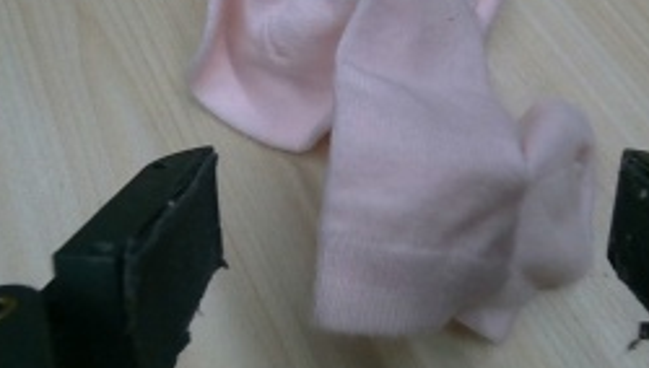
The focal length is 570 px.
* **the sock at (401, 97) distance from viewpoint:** 11.2 centimetres
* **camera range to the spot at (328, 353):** 14.9 centimetres
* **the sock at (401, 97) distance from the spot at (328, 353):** 7.3 centimetres
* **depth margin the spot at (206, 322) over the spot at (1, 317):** 8.6 centimetres
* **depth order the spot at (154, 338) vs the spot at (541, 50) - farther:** the spot at (541, 50)
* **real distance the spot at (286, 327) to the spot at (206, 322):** 2.1 centimetres
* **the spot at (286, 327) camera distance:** 15.1 centimetres
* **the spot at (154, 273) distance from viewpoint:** 7.5 centimetres
